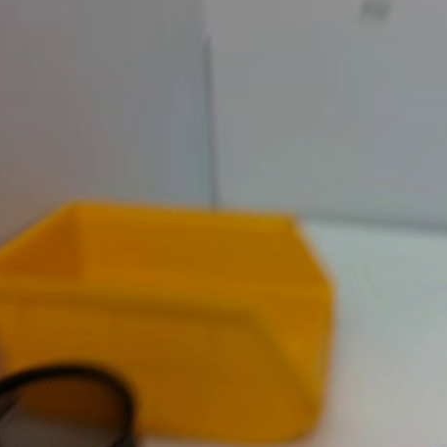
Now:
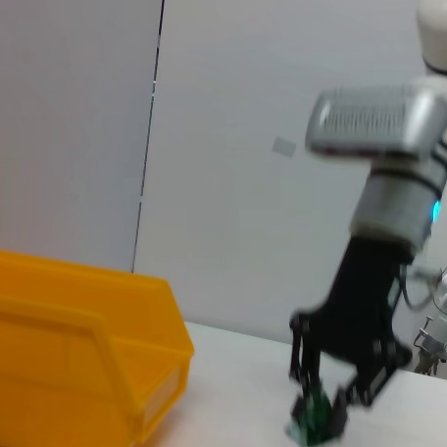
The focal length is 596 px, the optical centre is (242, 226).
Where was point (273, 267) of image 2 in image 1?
[373, 149]
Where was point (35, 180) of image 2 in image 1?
[104, 107]
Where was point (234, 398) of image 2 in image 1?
[372, 319]
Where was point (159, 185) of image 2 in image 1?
[228, 72]
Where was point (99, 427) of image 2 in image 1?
[265, 413]
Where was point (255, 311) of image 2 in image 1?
[357, 199]
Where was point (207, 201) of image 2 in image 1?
[287, 83]
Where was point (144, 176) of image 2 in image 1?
[209, 64]
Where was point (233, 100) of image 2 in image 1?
out of view
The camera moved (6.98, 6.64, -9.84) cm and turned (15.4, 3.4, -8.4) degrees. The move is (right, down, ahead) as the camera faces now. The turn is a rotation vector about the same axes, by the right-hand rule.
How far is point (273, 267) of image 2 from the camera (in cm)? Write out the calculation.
Same point in image 1: (373, 149)
Lens distortion: small
With the camera's turn undone = (373, 149) rotated by (-15.4, -3.4, 8.4) degrees = (335, 327)
Shift in x = 335 - 273 = 62 px
Pixels from centre = 335 - 242 = 93 px
Depth = (focal length * move right - pixels from centre * move ahead) / shift = (596 * 6.98 - 93 * (-9.84)) / 62 = (4160.08 - (-915.12)) / 62 = 5075.2 / 62 = 81.9 cm
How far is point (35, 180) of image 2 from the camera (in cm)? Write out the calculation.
Same point in image 1: (104, 107)
Lens distortion: small
With the camera's turn undone = (104, 107) rotated by (-15.4, -3.4, 8.4) degrees = (77, 246)
Shift in y = 246 - 180 = 66 px
Pixels from centre = 246 - 226 = 20 px
Depth = (focal length * move down - pixels from centre * move ahead) / shift = (596 * 6.64 - 20 * (-9.84)) / 66 = (3957.44 - (-196.8)) / 66 = 4154.24 / 66 = 62.9 cm
